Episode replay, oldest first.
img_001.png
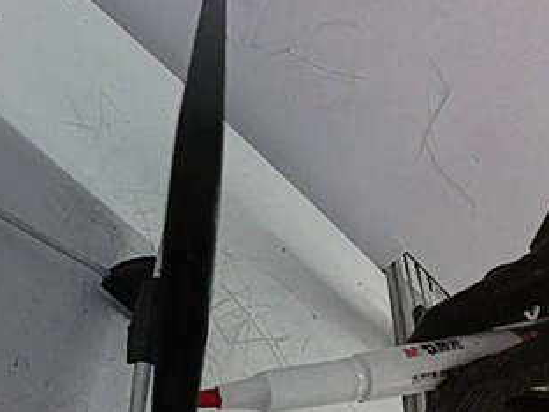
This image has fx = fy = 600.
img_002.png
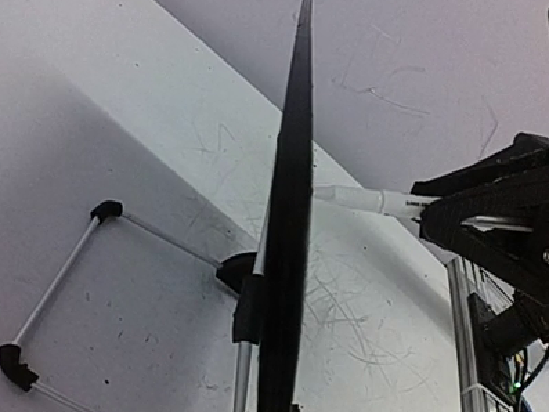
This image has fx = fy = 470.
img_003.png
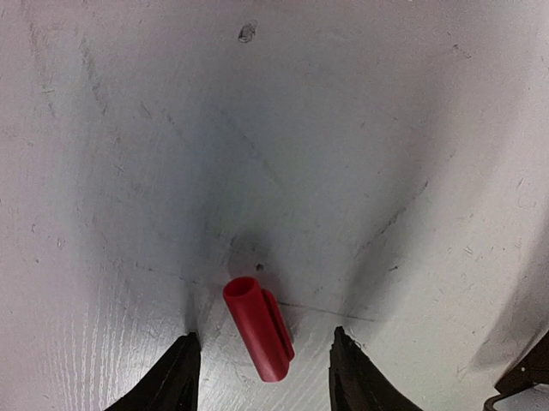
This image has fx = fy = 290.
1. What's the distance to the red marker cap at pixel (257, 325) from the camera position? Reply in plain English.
It's about 84 mm away.
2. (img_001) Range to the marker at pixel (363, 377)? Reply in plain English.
It's 111 mm away.
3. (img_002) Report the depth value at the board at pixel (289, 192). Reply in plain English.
Roughly 72 mm.
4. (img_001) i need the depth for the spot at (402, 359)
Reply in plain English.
I'd estimate 117 mm.
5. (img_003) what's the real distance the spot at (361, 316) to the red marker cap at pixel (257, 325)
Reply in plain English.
Around 42 mm.
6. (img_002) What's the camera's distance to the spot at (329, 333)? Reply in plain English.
Depth: 407 mm.
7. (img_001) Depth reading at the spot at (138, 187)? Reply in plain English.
Maybe 458 mm.
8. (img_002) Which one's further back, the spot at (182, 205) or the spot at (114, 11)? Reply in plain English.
The more distant is the spot at (114, 11).
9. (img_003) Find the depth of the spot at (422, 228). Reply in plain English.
89 mm, roughly.
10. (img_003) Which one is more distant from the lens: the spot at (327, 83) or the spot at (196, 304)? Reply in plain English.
I'd go with the spot at (196, 304).
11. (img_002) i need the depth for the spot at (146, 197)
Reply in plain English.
It's about 371 mm away.
